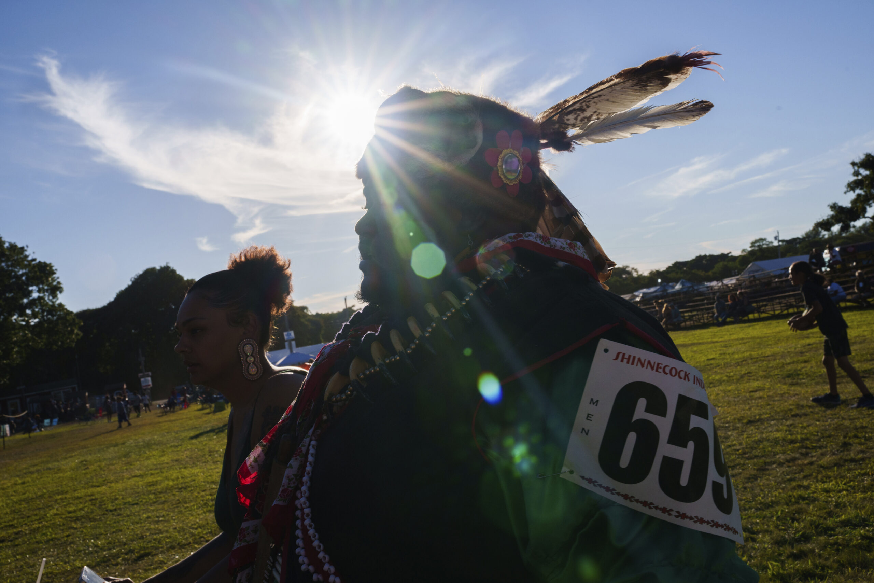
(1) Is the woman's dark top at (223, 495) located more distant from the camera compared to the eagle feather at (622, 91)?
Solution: yes
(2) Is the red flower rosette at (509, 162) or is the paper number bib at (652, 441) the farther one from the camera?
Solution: the red flower rosette
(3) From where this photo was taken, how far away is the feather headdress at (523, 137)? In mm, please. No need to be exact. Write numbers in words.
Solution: seven hundred fifty-two millimetres
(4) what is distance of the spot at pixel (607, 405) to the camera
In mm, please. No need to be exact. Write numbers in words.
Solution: five hundred nineteen millimetres
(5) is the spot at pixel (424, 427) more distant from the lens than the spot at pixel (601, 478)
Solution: yes
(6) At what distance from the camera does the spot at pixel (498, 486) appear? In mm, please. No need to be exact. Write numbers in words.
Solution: five hundred forty-six millimetres
